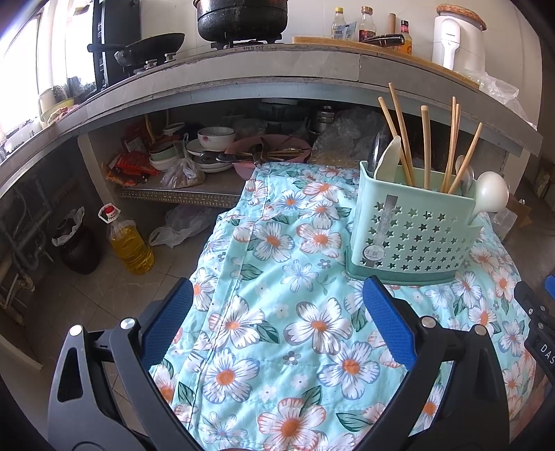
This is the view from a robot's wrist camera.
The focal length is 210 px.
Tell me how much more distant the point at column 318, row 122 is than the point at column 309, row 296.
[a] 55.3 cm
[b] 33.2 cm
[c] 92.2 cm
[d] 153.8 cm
a
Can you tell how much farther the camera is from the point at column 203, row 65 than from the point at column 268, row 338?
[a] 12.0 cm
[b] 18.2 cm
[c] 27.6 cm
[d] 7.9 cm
a
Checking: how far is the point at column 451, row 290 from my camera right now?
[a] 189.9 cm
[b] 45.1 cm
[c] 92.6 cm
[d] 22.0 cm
d
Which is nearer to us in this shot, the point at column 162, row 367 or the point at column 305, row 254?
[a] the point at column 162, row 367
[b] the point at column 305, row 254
a
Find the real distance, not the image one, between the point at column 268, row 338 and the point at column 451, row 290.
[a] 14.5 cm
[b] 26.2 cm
b
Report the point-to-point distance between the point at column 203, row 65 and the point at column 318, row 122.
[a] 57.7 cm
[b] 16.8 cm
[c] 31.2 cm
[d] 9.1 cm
a
